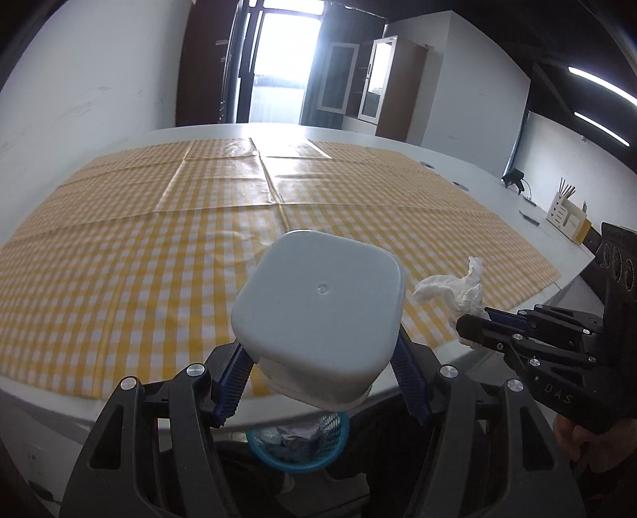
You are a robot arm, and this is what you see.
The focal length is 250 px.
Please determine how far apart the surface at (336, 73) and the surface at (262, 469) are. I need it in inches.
Approximately 146.8 inches.

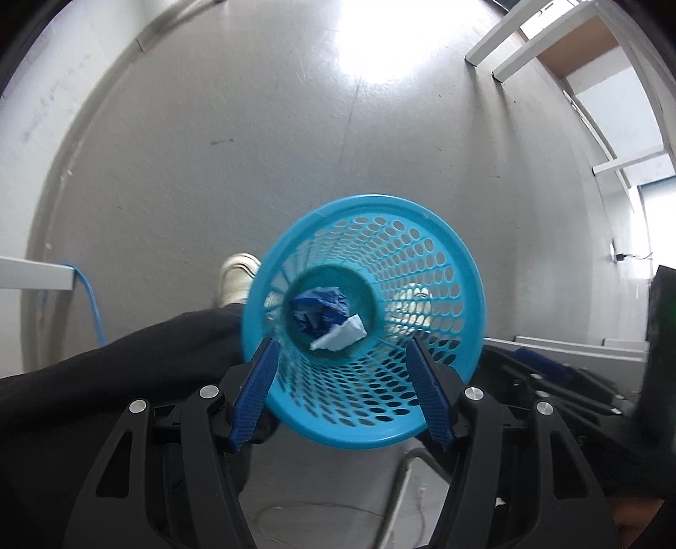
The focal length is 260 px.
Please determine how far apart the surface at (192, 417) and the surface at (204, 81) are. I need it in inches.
Approximately 28.1 inches.

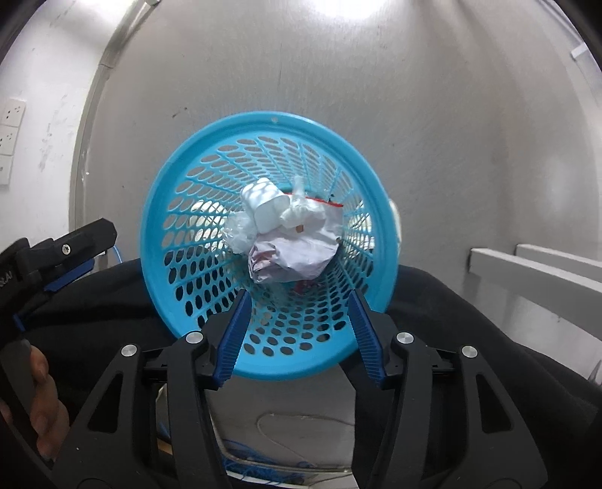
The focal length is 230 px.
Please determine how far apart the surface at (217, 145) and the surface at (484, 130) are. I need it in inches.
Approximately 21.6 inches.

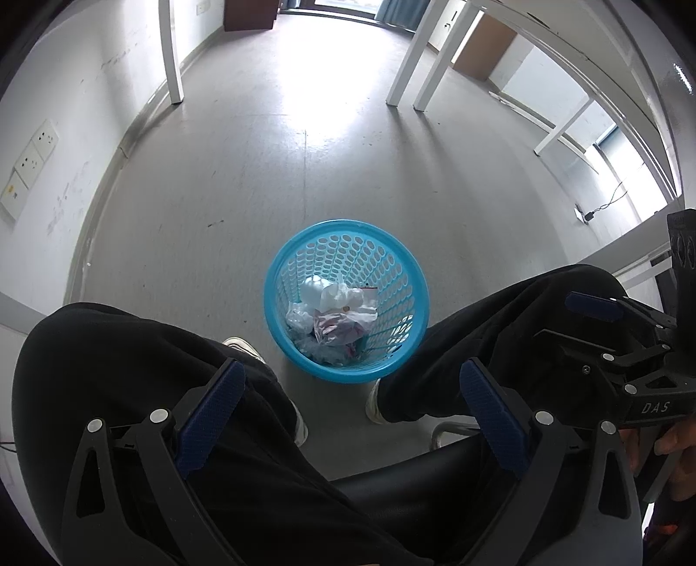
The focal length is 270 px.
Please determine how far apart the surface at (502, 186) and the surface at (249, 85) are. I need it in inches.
Approximately 50.5 inches.

